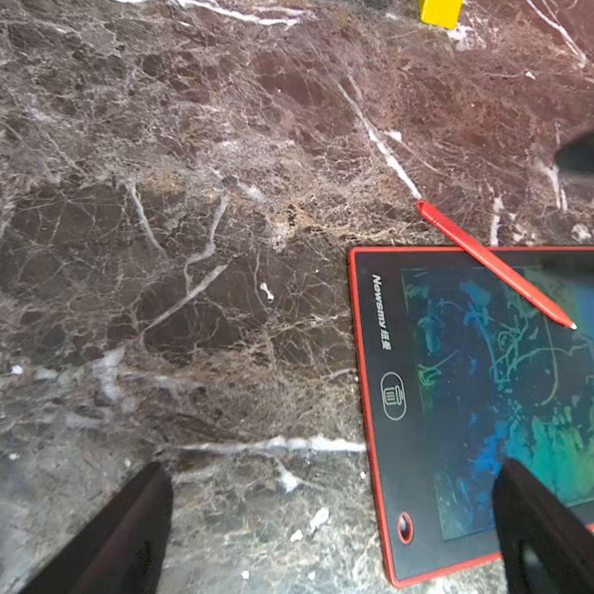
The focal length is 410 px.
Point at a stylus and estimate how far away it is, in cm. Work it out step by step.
Position in the image: (435, 218)
Opposite edges: (417, 203), (575, 328)
Apparent span = √((575 - 417)² + (328 - 203)²) = 201 px
Physical span ≈ 11.7 cm
Depth = focal length · physical span / apparent span = 410 · 11.7 / 201 = 23.9 cm
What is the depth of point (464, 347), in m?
0.218
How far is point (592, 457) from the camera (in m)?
0.220
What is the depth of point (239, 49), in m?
0.240
